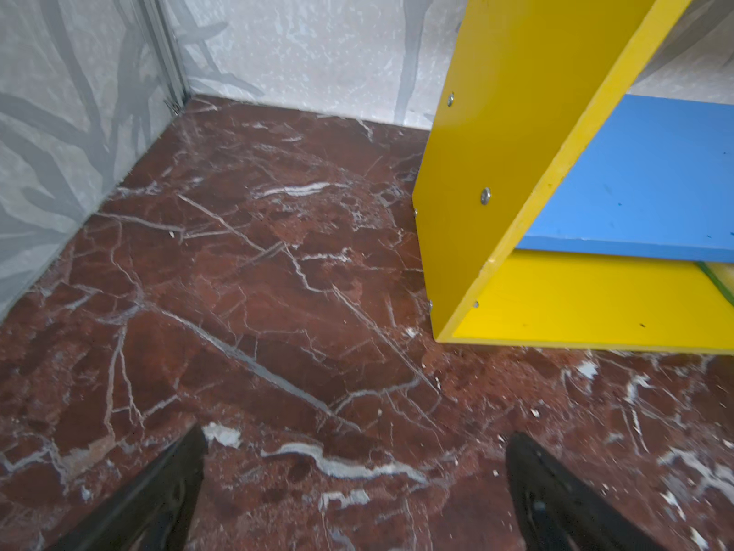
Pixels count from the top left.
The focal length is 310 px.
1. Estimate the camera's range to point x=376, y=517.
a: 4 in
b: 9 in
b
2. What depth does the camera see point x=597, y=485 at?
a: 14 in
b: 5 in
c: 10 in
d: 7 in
c
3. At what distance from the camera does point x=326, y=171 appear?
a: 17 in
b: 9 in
a
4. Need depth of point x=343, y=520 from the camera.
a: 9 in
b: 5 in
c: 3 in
a
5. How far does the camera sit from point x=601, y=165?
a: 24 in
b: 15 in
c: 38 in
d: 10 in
d
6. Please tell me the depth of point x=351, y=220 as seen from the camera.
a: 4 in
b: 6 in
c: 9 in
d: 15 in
d
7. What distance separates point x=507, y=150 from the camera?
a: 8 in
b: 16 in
a
